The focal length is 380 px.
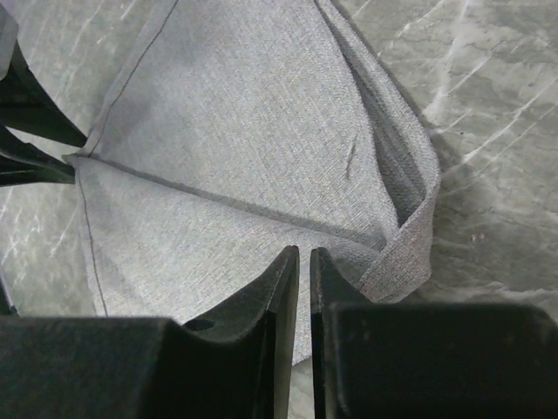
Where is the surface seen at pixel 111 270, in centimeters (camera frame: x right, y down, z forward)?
(-12.8, 4.7, 30.5)

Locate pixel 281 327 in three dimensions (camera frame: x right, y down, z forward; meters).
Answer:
(0.001, 0.031, 0.099)

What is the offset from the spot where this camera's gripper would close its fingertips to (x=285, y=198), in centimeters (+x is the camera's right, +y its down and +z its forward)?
(-0.7, -2.4, 4.4)

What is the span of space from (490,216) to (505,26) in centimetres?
6.8

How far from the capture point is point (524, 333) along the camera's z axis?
1.19 inches

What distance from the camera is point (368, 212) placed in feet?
0.52

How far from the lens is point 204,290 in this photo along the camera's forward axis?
23.3 centimetres

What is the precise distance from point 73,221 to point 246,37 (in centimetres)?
25.9

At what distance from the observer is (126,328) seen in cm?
3.5

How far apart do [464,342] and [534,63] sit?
0.13 m

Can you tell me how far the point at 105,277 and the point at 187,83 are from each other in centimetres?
16.3

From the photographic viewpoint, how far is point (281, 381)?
0.10m

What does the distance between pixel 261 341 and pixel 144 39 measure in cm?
28.9

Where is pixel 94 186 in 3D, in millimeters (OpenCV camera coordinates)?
(-148, -19, 322)

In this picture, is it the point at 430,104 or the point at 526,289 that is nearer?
the point at 526,289

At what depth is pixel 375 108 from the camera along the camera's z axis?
0.16 m

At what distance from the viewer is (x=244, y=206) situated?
0.699 feet

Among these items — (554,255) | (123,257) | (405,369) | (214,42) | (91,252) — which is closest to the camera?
(405,369)

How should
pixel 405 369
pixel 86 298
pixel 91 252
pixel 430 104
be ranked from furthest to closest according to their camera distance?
pixel 86 298 > pixel 91 252 > pixel 430 104 > pixel 405 369

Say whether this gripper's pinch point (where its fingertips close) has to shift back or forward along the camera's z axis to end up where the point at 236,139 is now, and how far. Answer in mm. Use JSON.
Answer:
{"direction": "forward", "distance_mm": 71}

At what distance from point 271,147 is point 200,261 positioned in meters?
0.08

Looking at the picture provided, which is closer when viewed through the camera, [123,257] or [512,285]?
[512,285]

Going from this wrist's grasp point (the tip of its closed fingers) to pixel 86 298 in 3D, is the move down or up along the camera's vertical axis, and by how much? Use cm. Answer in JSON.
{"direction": "down", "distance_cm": 6.1}

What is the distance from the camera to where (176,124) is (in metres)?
0.26

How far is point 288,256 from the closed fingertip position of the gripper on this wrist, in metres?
0.02

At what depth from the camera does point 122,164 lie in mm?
310

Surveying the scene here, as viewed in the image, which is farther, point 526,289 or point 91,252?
point 91,252
